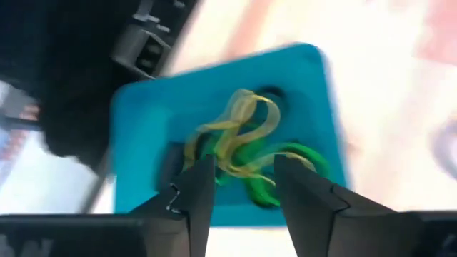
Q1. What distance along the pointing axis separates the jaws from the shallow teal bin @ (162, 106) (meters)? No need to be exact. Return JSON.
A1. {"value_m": 0.15}

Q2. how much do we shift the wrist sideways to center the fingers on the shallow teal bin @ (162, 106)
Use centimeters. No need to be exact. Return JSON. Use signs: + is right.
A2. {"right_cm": -8}

